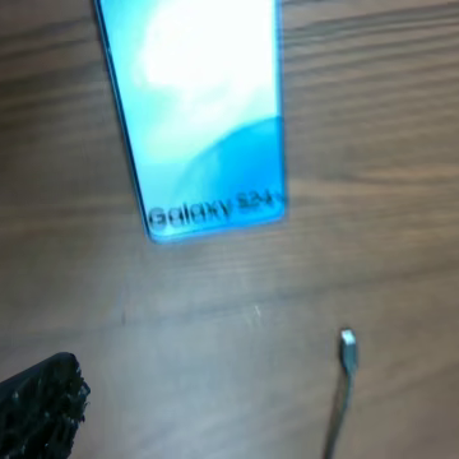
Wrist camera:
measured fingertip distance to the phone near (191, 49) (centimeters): 14.6
